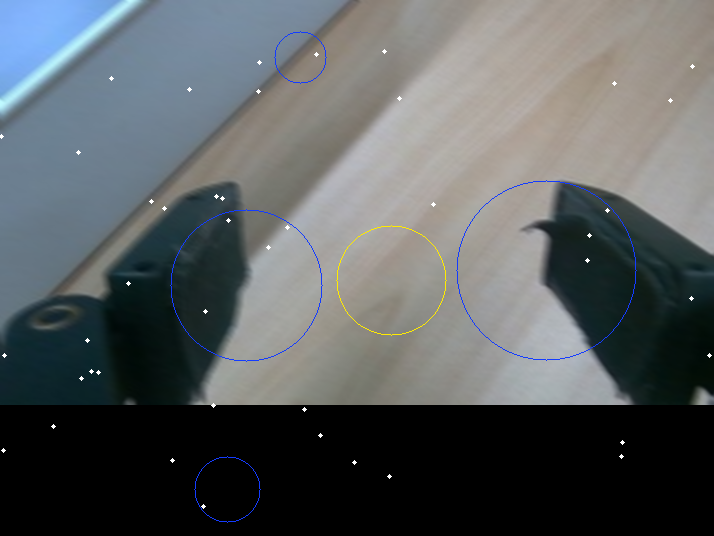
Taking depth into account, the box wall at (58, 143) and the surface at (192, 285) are 7.4 centimetres apart.
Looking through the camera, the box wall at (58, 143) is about 12.3 centimetres away.
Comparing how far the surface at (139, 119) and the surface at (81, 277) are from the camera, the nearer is the surface at (139, 119).
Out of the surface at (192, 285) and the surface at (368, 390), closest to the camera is the surface at (192, 285).
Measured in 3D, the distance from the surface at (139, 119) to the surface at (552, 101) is 15.8 centimetres.
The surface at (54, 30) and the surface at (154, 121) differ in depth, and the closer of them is the surface at (154, 121).
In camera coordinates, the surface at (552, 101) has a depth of 20.2 centimetres.
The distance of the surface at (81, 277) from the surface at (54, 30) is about 9.6 centimetres.
